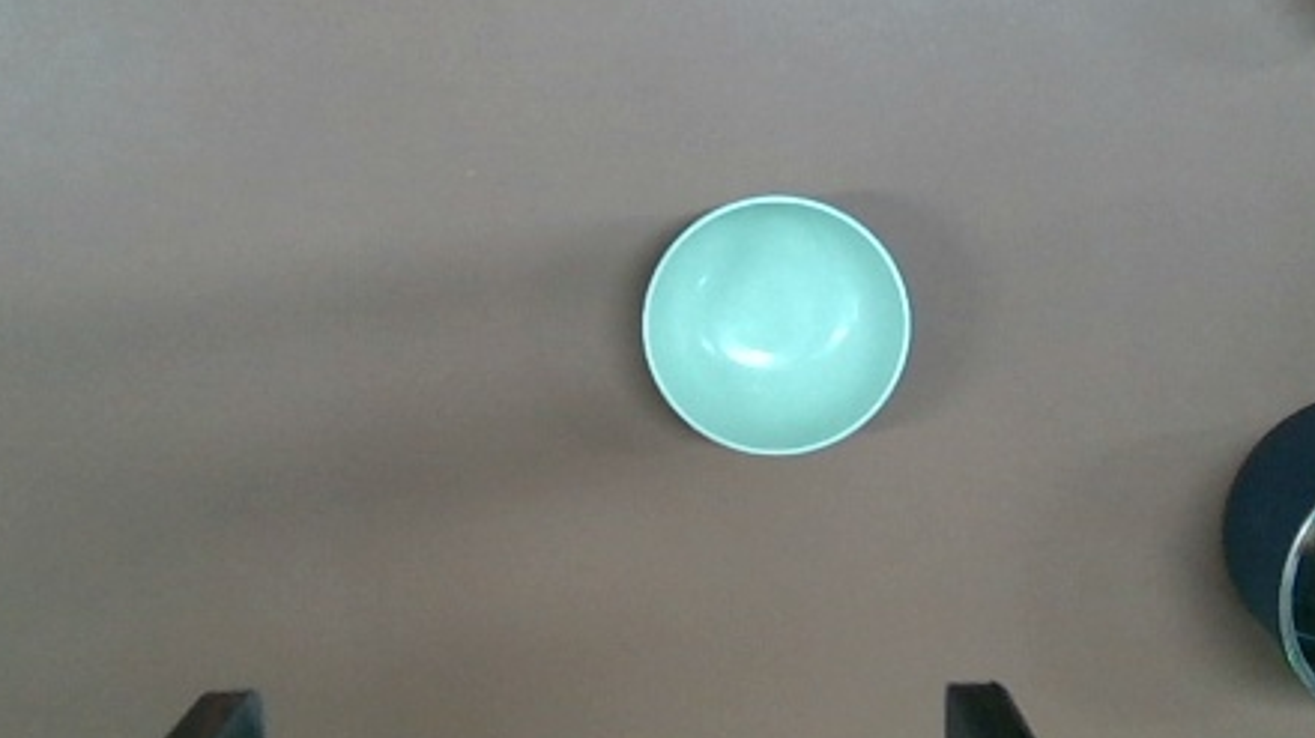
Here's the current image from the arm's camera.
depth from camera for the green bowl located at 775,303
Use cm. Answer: 63.1 centimetres
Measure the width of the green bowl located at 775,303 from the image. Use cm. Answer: 14.0 centimetres
